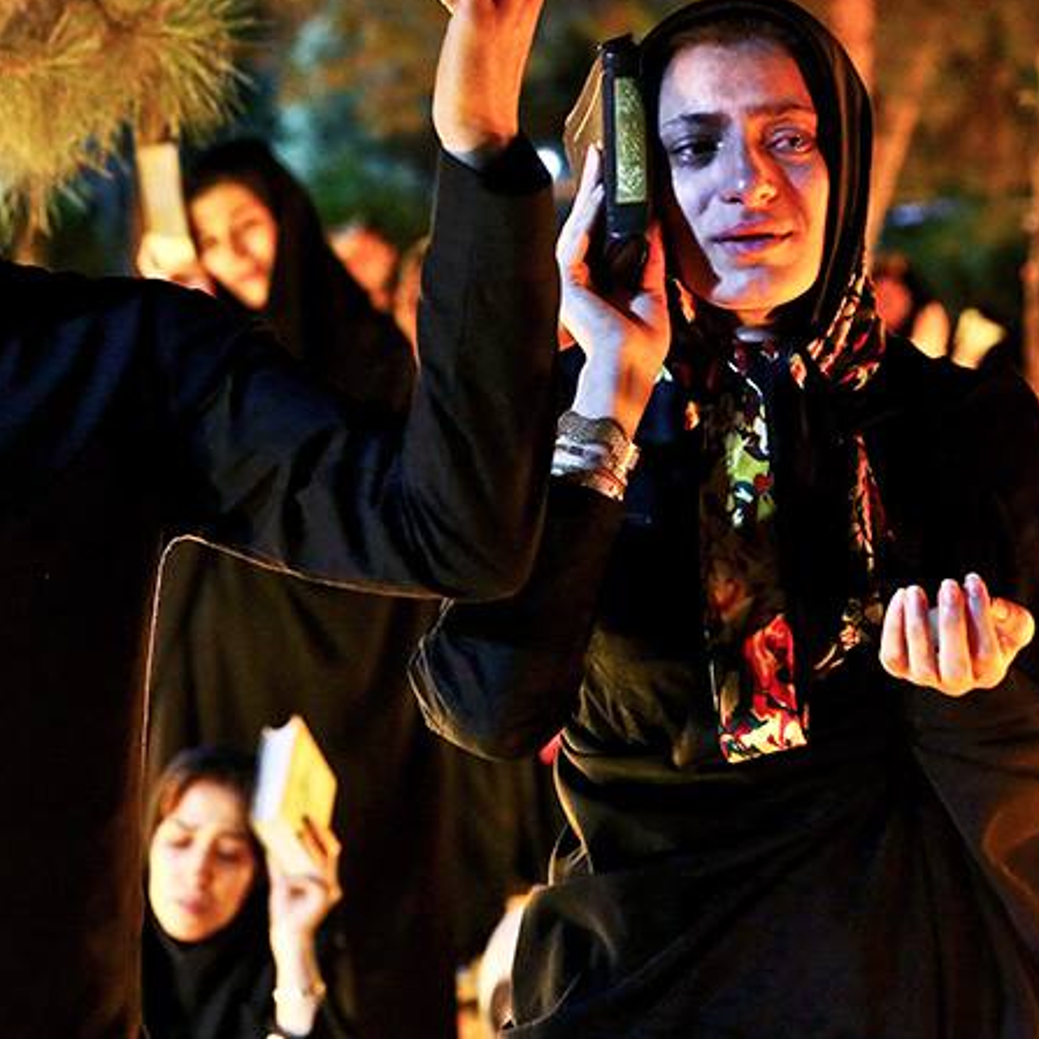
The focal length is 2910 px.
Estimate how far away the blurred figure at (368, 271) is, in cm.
1030.5
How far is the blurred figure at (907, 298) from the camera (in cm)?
1046.1
